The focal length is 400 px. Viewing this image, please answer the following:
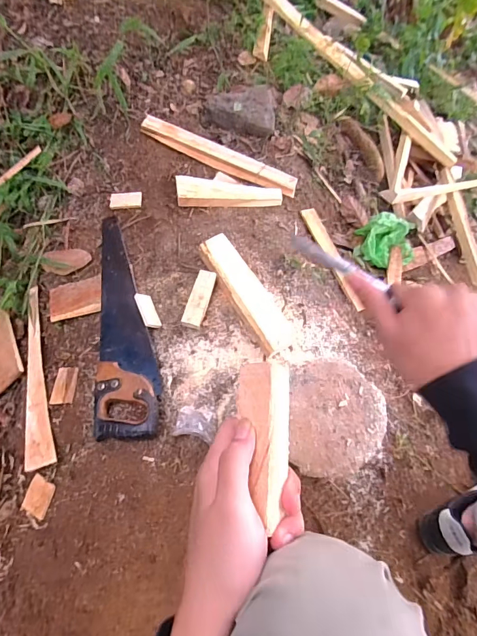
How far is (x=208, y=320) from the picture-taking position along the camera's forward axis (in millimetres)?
807

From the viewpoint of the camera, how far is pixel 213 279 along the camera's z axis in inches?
31.92

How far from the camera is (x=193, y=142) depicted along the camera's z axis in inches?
38.65

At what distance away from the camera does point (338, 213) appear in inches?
45.53

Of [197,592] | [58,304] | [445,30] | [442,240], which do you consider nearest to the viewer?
[197,592]

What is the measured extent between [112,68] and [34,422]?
2.756ft

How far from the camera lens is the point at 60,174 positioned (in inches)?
38.09

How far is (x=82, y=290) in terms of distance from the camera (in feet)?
2.841

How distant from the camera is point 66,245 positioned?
920 millimetres

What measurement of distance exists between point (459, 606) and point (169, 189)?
99.8 centimetres

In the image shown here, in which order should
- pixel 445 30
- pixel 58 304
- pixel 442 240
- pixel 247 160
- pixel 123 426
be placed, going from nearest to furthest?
pixel 123 426, pixel 58 304, pixel 247 160, pixel 442 240, pixel 445 30

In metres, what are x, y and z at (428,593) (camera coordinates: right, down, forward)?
(0.326, 0.472, 0.692)

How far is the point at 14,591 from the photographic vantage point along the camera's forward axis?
2.230 ft

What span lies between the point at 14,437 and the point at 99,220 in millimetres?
497

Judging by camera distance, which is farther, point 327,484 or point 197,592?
point 327,484

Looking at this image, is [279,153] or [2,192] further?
[279,153]

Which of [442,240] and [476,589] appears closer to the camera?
[476,589]

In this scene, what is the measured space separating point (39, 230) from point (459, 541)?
1045 millimetres

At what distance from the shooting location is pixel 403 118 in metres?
1.345

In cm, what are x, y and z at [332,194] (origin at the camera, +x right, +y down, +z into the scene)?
(27.2, -35.9, 117.1)

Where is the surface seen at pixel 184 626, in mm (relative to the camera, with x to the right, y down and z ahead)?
(-33, 189, 248)

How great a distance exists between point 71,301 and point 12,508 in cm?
41.2

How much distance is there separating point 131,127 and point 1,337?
0.580 metres
